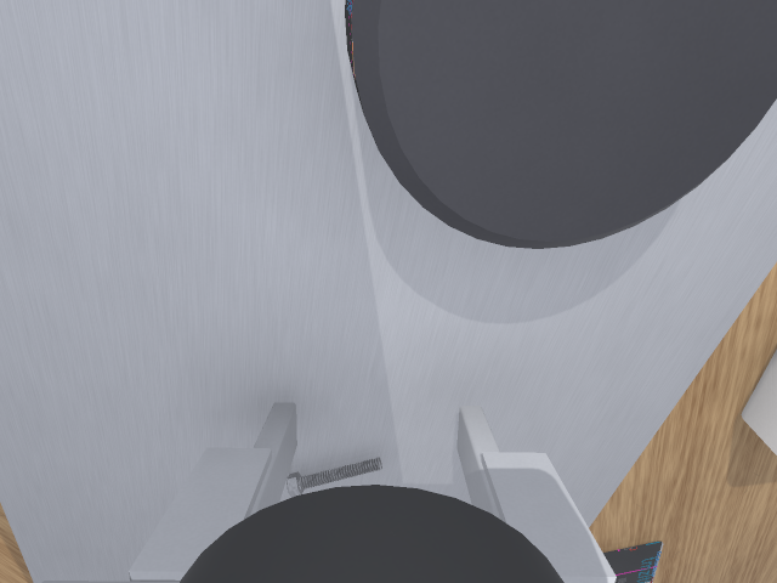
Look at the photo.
**Question:** Is the spot at pixel column 631, row 364 rightward of where the gripper currently is?
**Answer:** Yes

**Question:** Which horizontal and vertical shift centers the end effector on the bolt at column 329, row 475? Use a full sentence.
**Answer:** Lining up the fingers on the bolt at column 329, row 475 means moving them 0.7 in left and 1.1 in down.

**Question:** If we only count the gripper's forward direction, how far is the bolt at column 329, row 475 from the fingertips? Use a full sentence.
**Answer:** Measured along the approach axis, the fingertips are short of the bolt at column 329, row 475 by 0.4 in.

